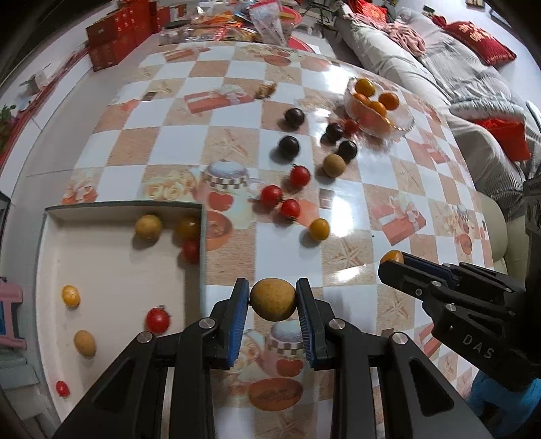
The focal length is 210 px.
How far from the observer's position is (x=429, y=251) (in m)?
0.236

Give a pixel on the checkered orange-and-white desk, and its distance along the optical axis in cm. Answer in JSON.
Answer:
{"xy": [176, 134], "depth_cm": 22.2}

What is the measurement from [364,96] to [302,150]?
6.36 inches

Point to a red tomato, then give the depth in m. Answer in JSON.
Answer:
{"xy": [351, 125], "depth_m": 0.256}

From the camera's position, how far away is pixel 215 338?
0.244ft

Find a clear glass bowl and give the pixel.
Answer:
(402, 125)

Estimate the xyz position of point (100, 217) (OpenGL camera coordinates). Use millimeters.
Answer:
(-182, 14, -165)

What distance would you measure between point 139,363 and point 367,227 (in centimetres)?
24.1

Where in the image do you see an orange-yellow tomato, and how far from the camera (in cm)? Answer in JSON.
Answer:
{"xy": [319, 229], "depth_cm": 19.5}

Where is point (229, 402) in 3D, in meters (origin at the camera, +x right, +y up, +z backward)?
(-0.041, -0.164, -0.146)

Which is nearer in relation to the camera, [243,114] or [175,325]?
[175,325]

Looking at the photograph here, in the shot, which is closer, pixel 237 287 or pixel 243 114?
pixel 237 287

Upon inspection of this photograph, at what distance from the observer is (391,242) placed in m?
0.227

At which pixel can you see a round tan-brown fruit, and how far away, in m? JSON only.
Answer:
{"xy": [273, 299], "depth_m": 0.106}

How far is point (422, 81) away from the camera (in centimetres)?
69.4

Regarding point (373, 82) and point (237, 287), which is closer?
point (237, 287)

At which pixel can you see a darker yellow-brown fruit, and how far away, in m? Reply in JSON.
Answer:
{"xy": [188, 227], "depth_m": 0.171}

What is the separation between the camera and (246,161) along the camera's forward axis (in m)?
0.226

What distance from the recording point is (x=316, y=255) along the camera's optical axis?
20.6 centimetres

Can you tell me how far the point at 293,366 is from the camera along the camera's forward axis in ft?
0.551

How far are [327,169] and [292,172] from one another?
0.045 meters

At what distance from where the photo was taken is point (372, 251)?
21.8 centimetres

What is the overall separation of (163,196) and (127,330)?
14.2cm
